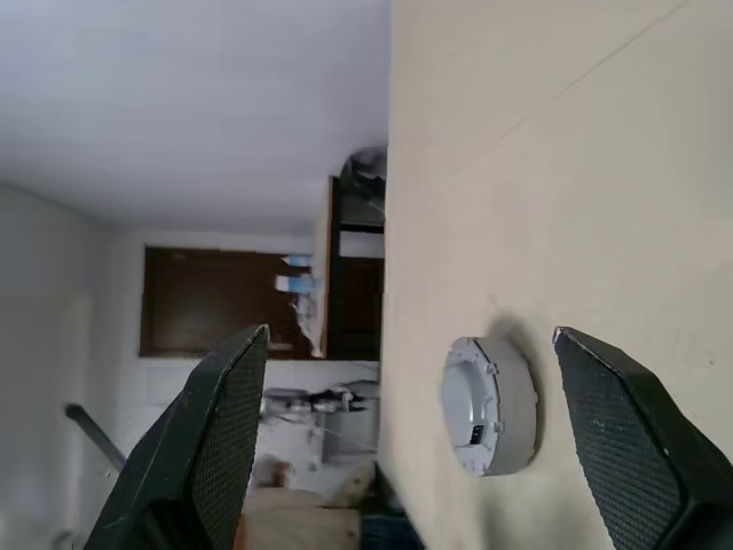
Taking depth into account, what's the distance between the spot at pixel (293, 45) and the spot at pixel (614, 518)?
38.1 in
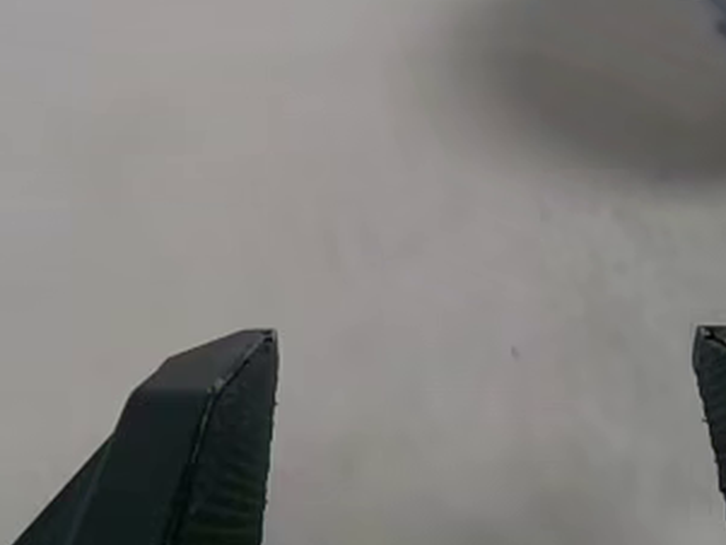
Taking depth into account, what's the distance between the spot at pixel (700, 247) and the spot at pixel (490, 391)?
2.2 in
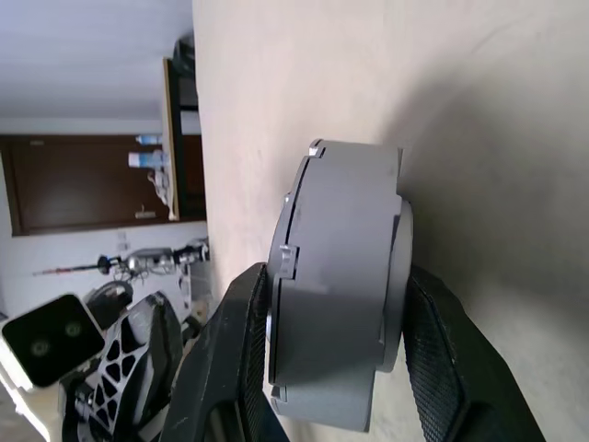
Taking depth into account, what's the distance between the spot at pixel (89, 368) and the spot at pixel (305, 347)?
5.5 in
